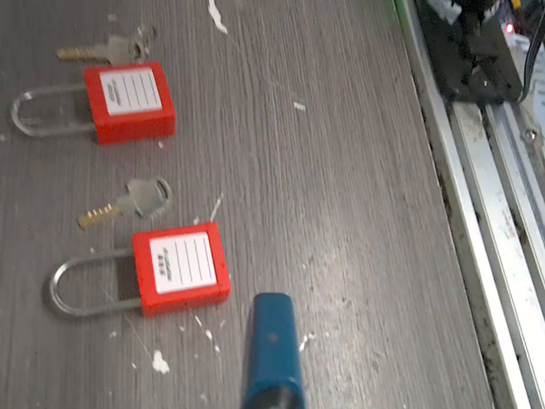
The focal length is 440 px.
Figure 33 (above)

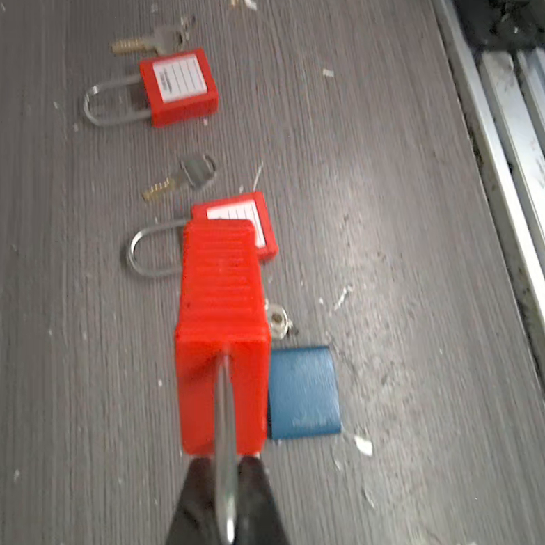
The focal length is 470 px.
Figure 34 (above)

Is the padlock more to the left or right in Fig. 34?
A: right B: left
B
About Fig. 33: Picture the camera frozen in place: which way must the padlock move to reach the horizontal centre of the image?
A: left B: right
B
